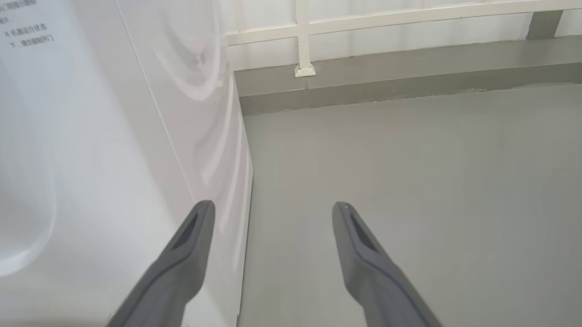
Estimate the distance between the camera and pixel x=465, y=111. Use millimeters. Just the number.
=> 854
Which is farther away in this picture, pixel x=52, y=219 or pixel x=229, y=80?
=> pixel x=229, y=80
Measure the straight-line distance from pixel x=387, y=240 to pixel x=465, y=111. Use millimeters. Just the number.
=> 513
